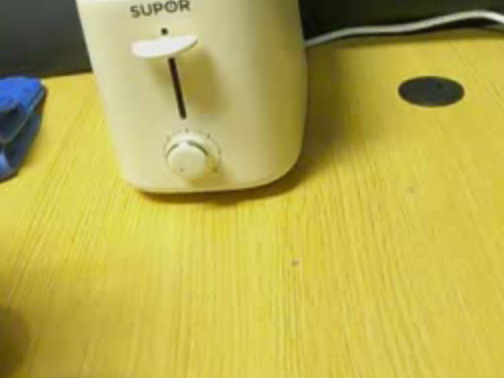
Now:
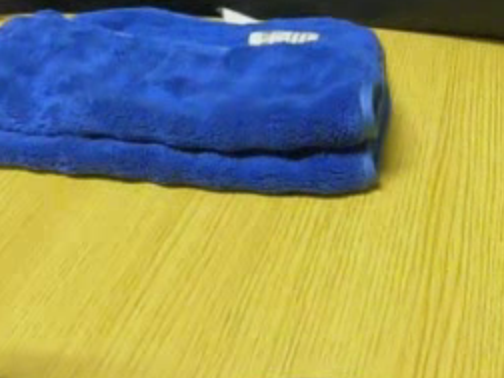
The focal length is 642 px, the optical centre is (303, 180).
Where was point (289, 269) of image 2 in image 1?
out of view
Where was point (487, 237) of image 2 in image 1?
[75, 188]
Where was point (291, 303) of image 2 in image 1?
out of view
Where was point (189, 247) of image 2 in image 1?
out of view
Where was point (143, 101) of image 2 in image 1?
out of view
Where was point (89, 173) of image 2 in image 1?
out of view
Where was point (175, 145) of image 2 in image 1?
out of view
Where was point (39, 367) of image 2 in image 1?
out of view
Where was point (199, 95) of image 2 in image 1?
out of view
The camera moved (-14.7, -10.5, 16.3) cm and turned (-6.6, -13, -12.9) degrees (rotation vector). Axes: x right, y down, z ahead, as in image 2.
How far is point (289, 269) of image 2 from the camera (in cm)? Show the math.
In image 1: out of view, so can't triangulate
Depth ~ 30.4 cm
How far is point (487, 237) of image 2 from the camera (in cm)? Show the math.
In image 1: (75, 188)
Lens distortion: too large to triangulate
Depth ~ 31.3 cm
